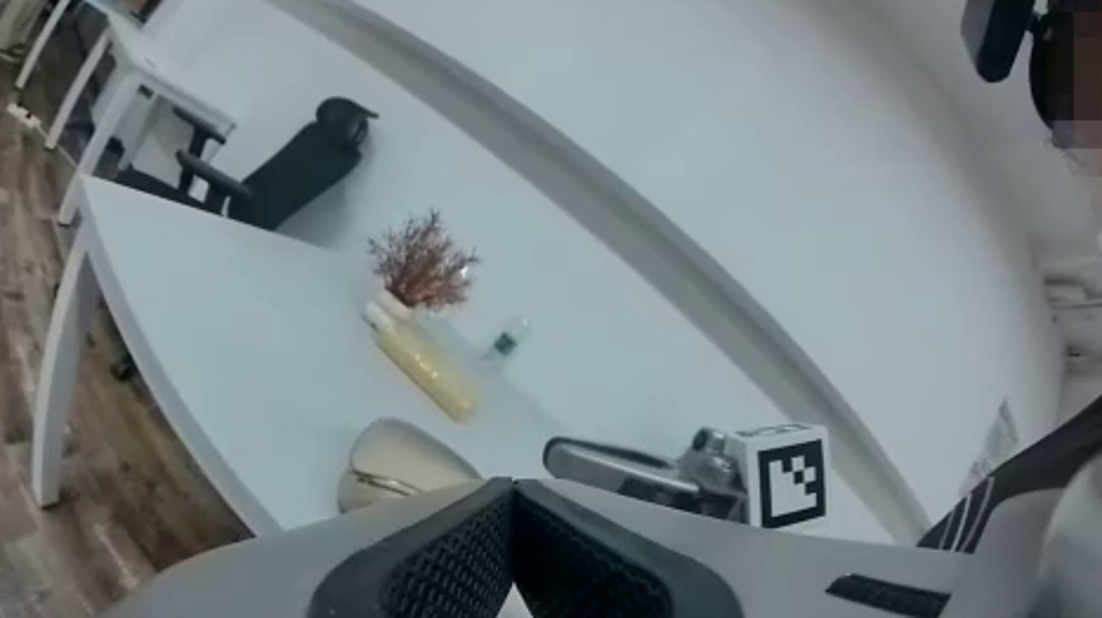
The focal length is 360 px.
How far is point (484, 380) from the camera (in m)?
0.965
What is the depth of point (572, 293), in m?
1.175
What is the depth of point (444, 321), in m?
1.203
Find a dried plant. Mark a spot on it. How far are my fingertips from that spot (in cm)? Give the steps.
Where the fingertips would meet: pixel (527, 470), depth ~ 11.0 cm
Dried plant: pixel (418, 265), depth ~ 67.9 cm
Forward = object depth - fingertip depth = 67.9 - 11.0 = 56.9 cm
Right of the fingertips ~ -17.1 cm
Down from the fingertips ~ -13.4 cm
Distance = sqrt(forward**2 + right**2 + down**2) = sqrt(56.9**2 + (-17.1)**2 + (-13.4)**2) = 60.9 cm
